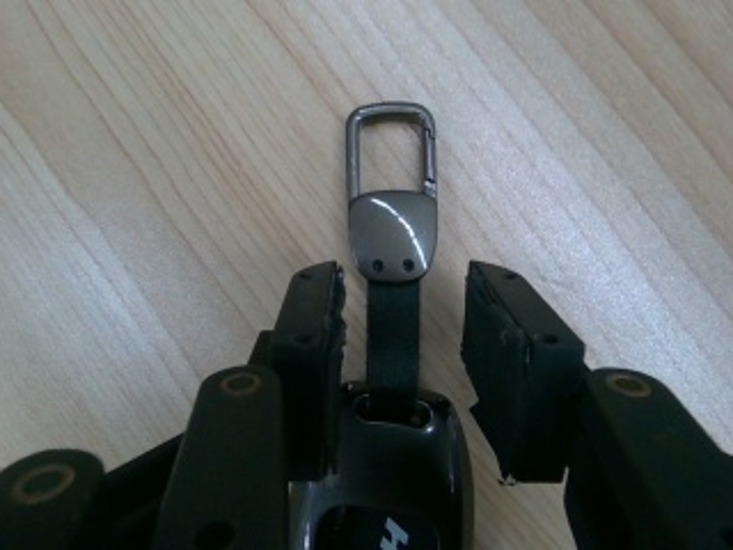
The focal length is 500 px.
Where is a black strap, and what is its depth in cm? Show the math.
Position in the image: (392, 296)
Edges: (392, 285), (392, 420)
Size in pixels = 420 - 285 = 135 px
Actual size ≈ 2.9 cm
Depth = focal length · actual size / size in pixels = 500 · 2.9 / 135 = 10.7 cm
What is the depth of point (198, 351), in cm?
12.5
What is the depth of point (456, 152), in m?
0.12
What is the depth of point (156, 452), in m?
0.07
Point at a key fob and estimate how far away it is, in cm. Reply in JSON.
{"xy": [392, 503], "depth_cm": 10.2}
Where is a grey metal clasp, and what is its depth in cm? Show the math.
Position in the image: (390, 214)
Edges: (391, 104), (391, 280)
Size in pixels = 280 - 104 = 176 px
Actual size ≈ 4.2 cm
Depth = focal length · actual size / size in pixels = 500 · 4.2 / 176 = 11.9 cm
